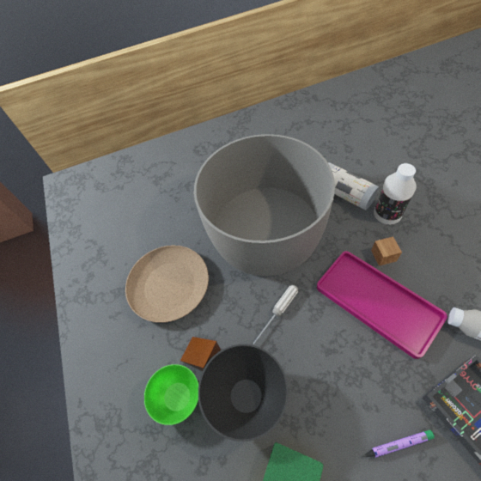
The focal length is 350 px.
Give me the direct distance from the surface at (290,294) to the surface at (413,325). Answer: 0.222 metres
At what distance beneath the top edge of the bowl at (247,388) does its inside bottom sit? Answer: 0.064 metres
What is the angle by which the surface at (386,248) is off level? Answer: 0 deg
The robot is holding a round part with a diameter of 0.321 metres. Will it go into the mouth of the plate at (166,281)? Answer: No
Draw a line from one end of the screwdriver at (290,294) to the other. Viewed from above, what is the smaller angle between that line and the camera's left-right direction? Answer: 52 deg
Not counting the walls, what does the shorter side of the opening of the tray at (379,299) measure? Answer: 0.093 metres
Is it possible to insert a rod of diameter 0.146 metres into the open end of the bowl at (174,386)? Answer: No
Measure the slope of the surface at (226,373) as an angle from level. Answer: 51 deg
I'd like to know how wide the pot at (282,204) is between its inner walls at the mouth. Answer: 0.248 metres
